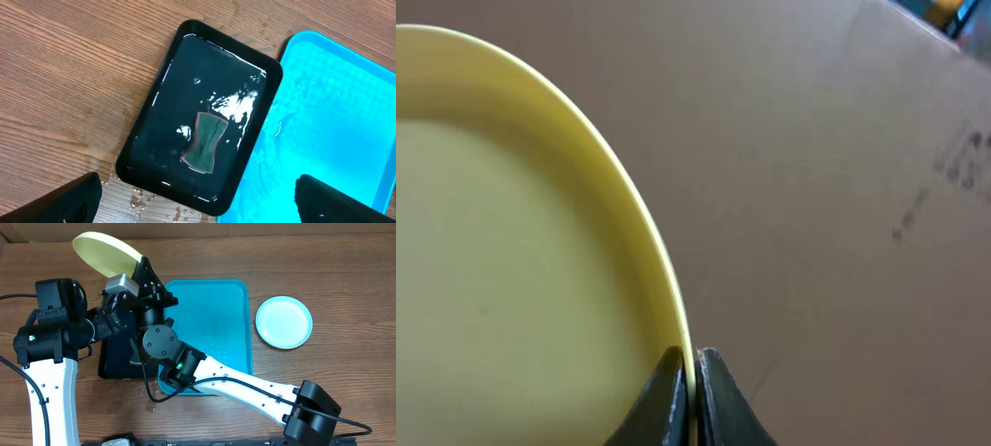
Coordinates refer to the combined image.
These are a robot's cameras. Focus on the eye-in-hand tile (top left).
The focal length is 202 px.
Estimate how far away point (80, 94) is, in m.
0.326
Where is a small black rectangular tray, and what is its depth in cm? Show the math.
Location: (179, 80)
Opposite edges: (166, 198), (239, 42)
Size in the image = sqrt((239 - 166)^2 + (198 - 42)^2) = 172 px
True size: about 28.2 cm
Distance from the camera = focal length * true size / size in the image = 202 * 28.2 / 172 = 33.1 cm
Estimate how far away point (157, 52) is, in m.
0.346
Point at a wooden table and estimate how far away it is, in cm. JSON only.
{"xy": [62, 73], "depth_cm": 32.3}
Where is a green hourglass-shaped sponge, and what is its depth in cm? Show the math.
Location: (205, 142)
Opposite edges: (194, 170), (214, 115)
Size in the image = sqrt((214 - 194)^2 + (170 - 115)^2) = 59 px
True size: about 9.4 cm
Distance from the camera = focal length * true size / size in the image = 202 * 9.4 / 59 = 32.2 cm
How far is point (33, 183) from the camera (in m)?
0.311
